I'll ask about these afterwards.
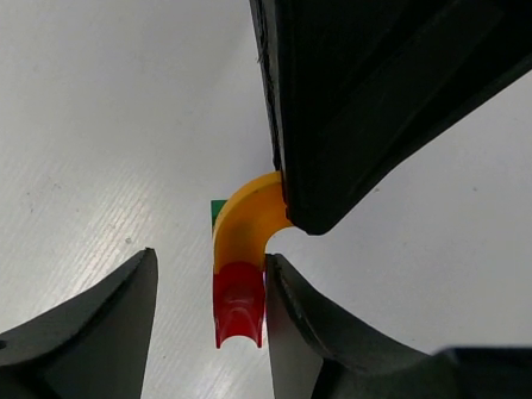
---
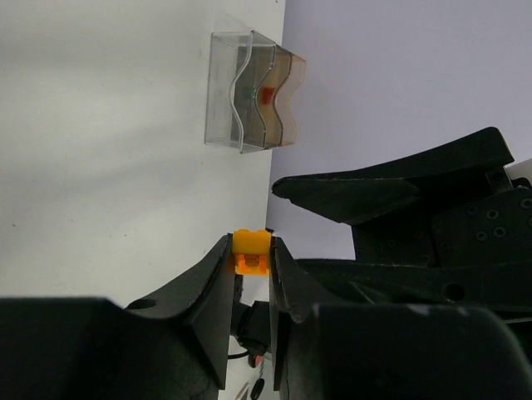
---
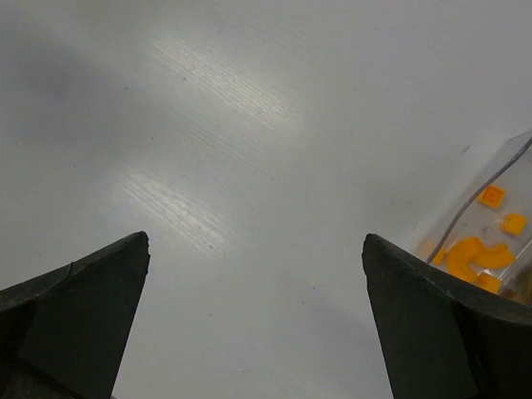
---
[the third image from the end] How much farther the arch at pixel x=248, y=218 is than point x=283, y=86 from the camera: 33 mm.
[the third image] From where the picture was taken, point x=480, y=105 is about 320 mm away.
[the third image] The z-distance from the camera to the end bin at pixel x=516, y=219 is 316 mm.
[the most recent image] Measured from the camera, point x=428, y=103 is 328 mm away.
